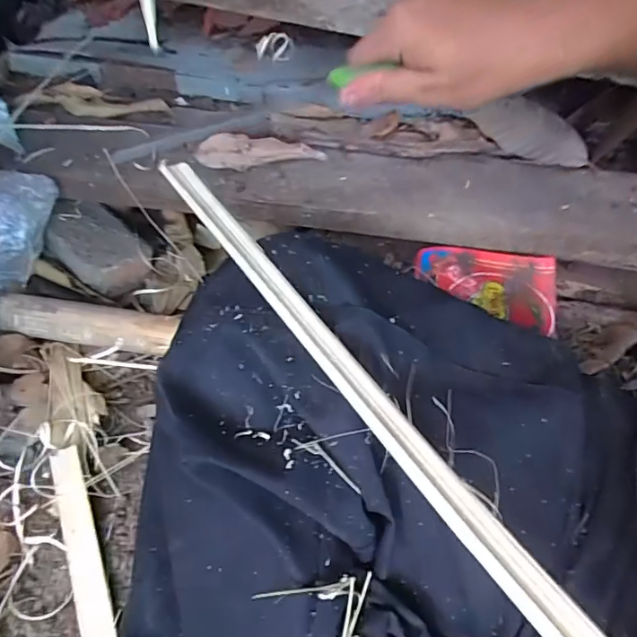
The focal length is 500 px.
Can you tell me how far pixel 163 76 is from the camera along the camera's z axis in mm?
657

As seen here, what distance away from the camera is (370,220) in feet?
1.794

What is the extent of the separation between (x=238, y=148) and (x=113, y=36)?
1.099 ft

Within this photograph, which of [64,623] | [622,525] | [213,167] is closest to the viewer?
[622,525]

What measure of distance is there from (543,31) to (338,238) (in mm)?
342

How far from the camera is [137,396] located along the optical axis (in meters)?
0.537

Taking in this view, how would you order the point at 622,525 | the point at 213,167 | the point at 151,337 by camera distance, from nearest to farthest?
1. the point at 622,525
2. the point at 151,337
3. the point at 213,167

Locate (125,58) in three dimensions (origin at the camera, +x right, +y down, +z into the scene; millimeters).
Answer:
(-254, -341, 659)

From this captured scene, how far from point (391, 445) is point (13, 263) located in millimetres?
517

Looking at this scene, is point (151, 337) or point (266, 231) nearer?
point (151, 337)

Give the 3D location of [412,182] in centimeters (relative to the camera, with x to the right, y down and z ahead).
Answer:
(10.5, -15.3, 56.3)

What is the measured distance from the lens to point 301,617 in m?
0.289

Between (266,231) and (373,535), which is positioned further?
(266,231)

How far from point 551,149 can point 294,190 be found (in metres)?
0.300

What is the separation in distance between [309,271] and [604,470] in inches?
9.05

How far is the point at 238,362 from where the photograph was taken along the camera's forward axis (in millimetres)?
319

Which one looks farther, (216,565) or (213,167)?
(213,167)

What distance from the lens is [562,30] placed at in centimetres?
28.7

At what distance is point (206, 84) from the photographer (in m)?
0.659

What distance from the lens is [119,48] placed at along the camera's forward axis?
2.249ft

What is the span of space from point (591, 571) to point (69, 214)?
2.048 feet

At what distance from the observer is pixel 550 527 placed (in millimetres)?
311

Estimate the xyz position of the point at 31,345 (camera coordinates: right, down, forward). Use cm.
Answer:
(-30.3, 2.9, 53.0)
